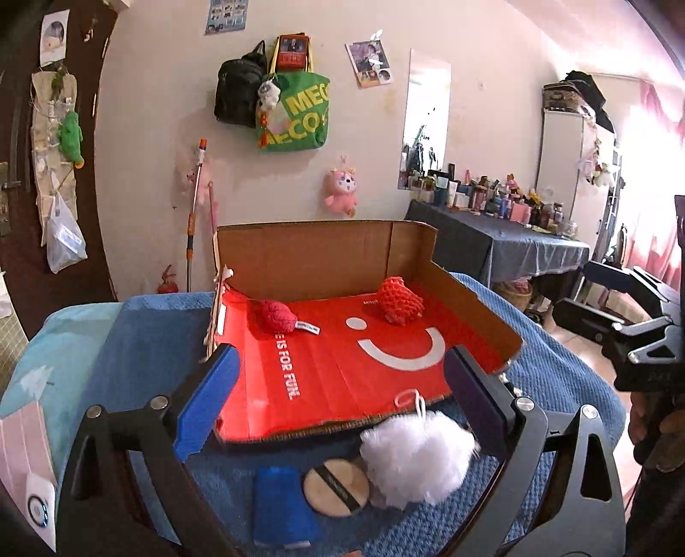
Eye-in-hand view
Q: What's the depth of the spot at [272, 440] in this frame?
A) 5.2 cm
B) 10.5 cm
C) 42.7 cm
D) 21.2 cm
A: D
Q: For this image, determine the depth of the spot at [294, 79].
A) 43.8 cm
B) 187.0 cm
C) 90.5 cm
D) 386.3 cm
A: C
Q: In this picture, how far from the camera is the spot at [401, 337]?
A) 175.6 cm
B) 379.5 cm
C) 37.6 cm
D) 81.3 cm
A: C
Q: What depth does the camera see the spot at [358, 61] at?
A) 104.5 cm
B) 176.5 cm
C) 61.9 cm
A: A
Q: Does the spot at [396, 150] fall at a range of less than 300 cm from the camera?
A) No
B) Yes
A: B
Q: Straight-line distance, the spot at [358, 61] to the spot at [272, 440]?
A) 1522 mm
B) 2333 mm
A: A
